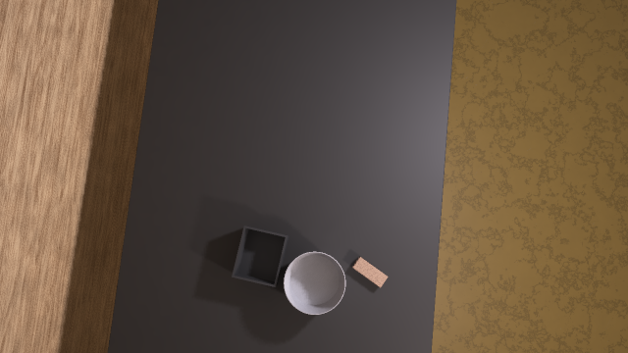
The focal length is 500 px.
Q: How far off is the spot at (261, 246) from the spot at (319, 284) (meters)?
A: 0.136
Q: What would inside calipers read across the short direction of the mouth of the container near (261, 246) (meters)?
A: 0.076
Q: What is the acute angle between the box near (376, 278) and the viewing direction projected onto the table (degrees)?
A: 55
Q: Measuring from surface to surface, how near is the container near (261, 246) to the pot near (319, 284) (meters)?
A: 0.012
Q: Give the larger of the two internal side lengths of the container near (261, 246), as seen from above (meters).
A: 0.090
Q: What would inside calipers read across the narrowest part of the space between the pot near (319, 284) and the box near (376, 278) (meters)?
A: 0.025
